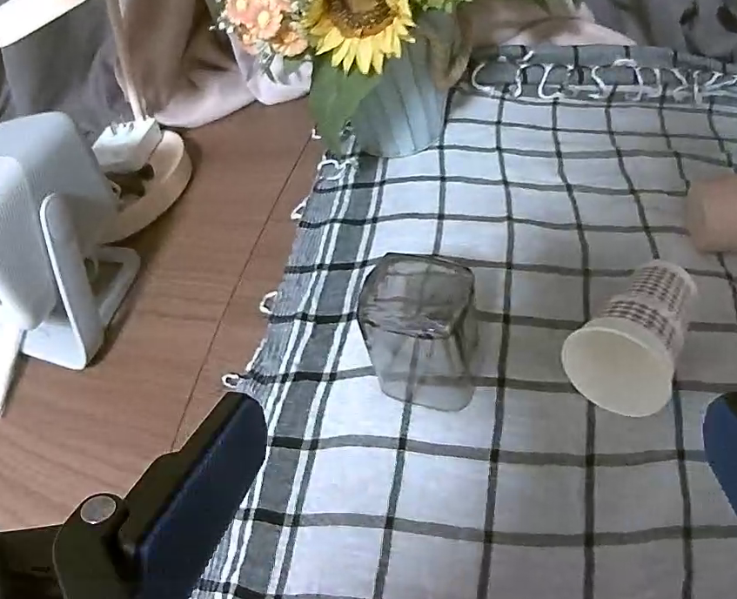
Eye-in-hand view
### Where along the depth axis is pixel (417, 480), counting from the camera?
Around 0.318 meters.

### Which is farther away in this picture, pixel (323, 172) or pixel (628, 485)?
Pixel (323, 172).

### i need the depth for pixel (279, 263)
Around 0.472 meters.

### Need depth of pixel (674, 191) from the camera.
Around 0.423 meters.

